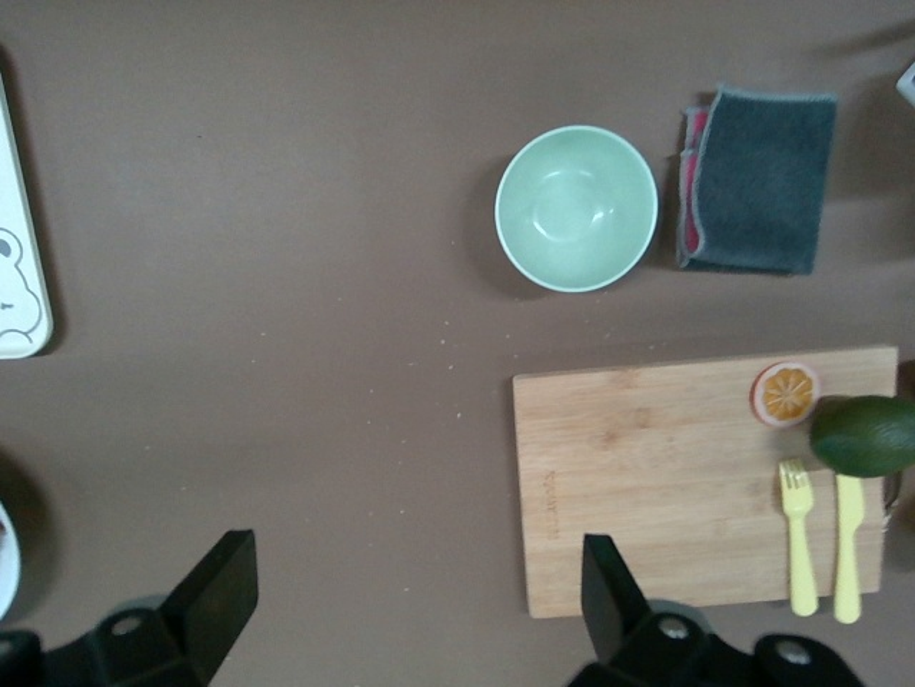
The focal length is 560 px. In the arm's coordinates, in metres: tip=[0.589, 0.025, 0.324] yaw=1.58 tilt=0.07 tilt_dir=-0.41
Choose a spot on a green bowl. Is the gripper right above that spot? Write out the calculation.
Green bowl: pixel (576, 199)
Where the gripper would land: (455, 346)
Gap right in the image: about 0.099 m
Gap up in the image: about 0.122 m
Image right, in the arm's axes = (cos(yaw), sin(yaw)) = (cos(1.58), sin(1.58)) = (-0.009, 1.000)
Image up, in the arm's axes = (-sin(yaw), cos(yaw)) = (-1.000, -0.009)
Move = gap right * image right + gap up * image up = 0.099 * (-0.009, 1.000) + 0.122 * (-1.000, -0.009) = (-0.123, 0.098) m
Target = tip + move = (0.589, 0.025) + (-0.123, 0.098) = (0.466, 0.123) m
Distance to move = sqrt((-0.123)^2 + 0.098^2) = 0.157 m
Lined up (within 0.02 m)? 0.157 >= 0.02, so no
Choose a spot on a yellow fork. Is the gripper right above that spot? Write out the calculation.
Yellow fork: pixel (792, 475)
Where the gripper would land: (455, 346)
Gap right in the image: about 0.296 m
Gap up in the image: about -0.116 m
Image right, in the arm's axes = (cos(yaw), sin(yaw)) = (cos(1.58), sin(1.58)) = (-0.009, 1.000)
Image up, in the arm's axes = (-sin(yaw), cos(yaw)) = (-1.000, -0.009)
Move = gap right * image right + gap up * image up = 0.296 * (-0.009, 1.000) + (-0.116) * (-1.000, -0.009) = (0.113, 0.297) m
Target = tip + move = (0.589, 0.025) + (0.113, 0.297) = (0.702, 0.322) m
Distance to move = sqrt(0.113^2 + 0.297^2) = 0.318 m
Lined up (within 0.02 m)? 0.318 >= 0.02, so no
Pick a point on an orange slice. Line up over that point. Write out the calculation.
Orange slice: pixel (787, 387)
Where the gripper would land: (455, 346)
Gap right in the image: about 0.283 m
Gap up in the image: about -0.035 m
Image right, in the arm's axes = (cos(yaw), sin(yaw)) = (cos(1.58), sin(1.58)) = (-0.009, 1.000)
Image up, in the arm's axes = (-sin(yaw), cos(yaw)) = (-1.000, -0.009)
Move = gap right * image right + gap up * image up = 0.283 * (-0.009, 1.000) + (-0.035) * (-1.000, -0.009) = (0.032, 0.283) m
Target = tip + move = (0.589, 0.025) + (0.032, 0.283) = (0.621, 0.308) m
Distance to move = sqrt(0.032^2 + 0.283^2) = 0.285 m
Lined up before moving (within 0.02 m)? 0.285 >= 0.02, so no
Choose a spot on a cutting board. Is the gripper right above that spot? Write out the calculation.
Cutting board: pixel (652, 457)
Where the gripper would land: (455, 346)
Gap right in the image: about 0.173 m
Gap up in the image: about -0.099 m
Image right, in the arm's axes = (cos(yaw), sin(yaw)) = (cos(1.58), sin(1.58)) = (-0.009, 1.000)
Image up, in the arm's axes = (-sin(yaw), cos(yaw)) = (-1.000, -0.009)
Move = gap right * image right + gap up * image up = 0.173 * (-0.009, 1.000) + (-0.099) * (-1.000, -0.009) = (0.097, 0.174) m
Target = tip + move = (0.589, 0.025) + (0.097, 0.174) = (0.686, 0.199) m
Distance to move = sqrt(0.097^2 + 0.174^2) = 0.199 m
Lined up (within 0.02 m)? 0.199 >= 0.02, so no
